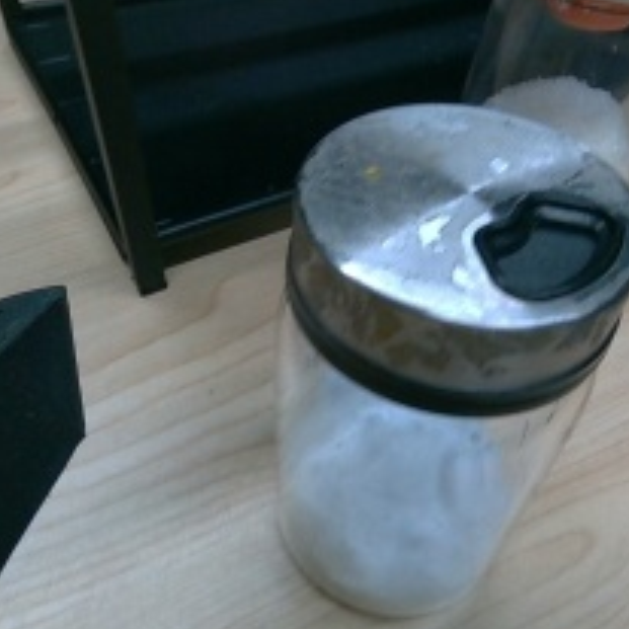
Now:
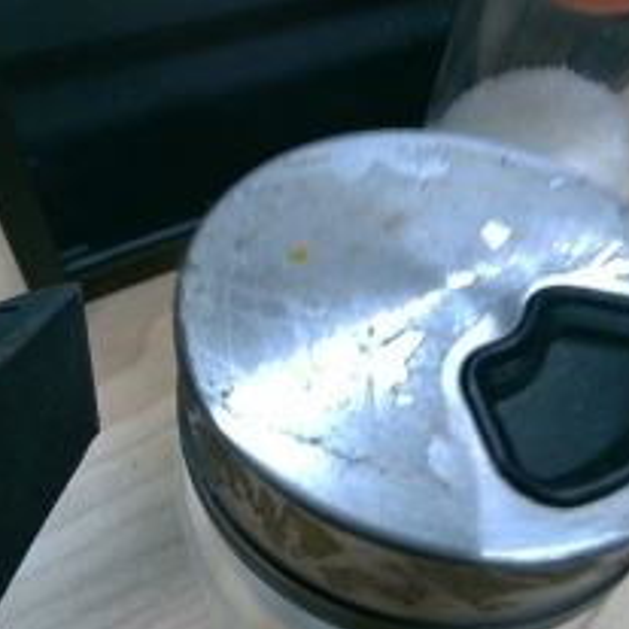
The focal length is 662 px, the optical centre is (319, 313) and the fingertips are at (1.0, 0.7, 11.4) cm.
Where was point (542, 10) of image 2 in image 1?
[550, 29]
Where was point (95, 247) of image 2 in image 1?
[177, 220]
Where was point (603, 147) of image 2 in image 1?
[604, 141]
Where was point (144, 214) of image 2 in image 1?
[219, 193]
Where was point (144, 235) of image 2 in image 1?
[220, 210]
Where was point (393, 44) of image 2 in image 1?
[427, 59]
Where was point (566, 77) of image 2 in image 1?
[573, 85]
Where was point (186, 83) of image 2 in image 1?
[250, 90]
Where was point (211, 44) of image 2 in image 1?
[270, 58]
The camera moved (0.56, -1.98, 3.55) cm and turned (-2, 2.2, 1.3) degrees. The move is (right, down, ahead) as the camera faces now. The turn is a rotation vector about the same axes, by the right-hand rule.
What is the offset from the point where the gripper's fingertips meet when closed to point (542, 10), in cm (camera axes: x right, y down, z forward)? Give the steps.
Same point in image 1: (550, 29)
Lens distortion: small
Corrected for the turn = (550, 29) rotated by (2, -2.2, -1.3) degrees = (519, 0)
Shift in x = 519 − 542 = -23 px
Pixels from centre = 519 − 319 = 200 px
Depth = (focal length × move right − pixels from centre × move ahead) / shift = (662 × 0.56 − 200 × 3.55) / (-23) = (370.72 − 710) / (-23) = -339.28 / (-23) = 14.8 cm
Right of the camera = (x − centre x) × depth / focal length = (542 − 319) × 14.8 / 662 = 5.0 cm
Down from the camera = (y − centre y) × depth / focal length = (10 − 313) × 14.8 / 662 = -6.8 cm
Offset = (right, down, depth) − fingertips = (5.0, -6.8, 14.8) − (1.0, 0.7, 11.4) = (4.0, -7.5, 3.4) cm
Would the fingertips close on that exact spot? no
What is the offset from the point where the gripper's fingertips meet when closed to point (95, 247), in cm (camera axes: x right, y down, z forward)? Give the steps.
Same point in image 1: (177, 220)
Lens distortion: small
Corrected for the turn = (177, 220) rotated by (2, -2.2, -1.3) degrees = (147, 199)
Shift in x = 147 − 95 = 52 px
Pixels from centre = 147 − 319 = -172 px
Depth = (focal length × move right − pixels from centre × move ahead) / shift = (662 × 0.56 − (-172) × 3.55) / 52 = (370.72 − (-610.6)) / 52 = 981.32 / 52 = 18.9 cm
Right of the camera = (x − centre x) × depth / focal length = (95 − 319) × 18.9 / 662 = -6.4 cm
Down from the camera = (y − centre y) × depth / focal length = (247 − 313) × 18.9 / 662 = -1.9 cm
Offset = (right, down, depth) − fingertips = (-6.4, -1.9, 18.9) − (1.0, 0.7, 11.4) = (-7.4, -2.6, 7.5) cm
Would the fingertips close on that exact spot? no
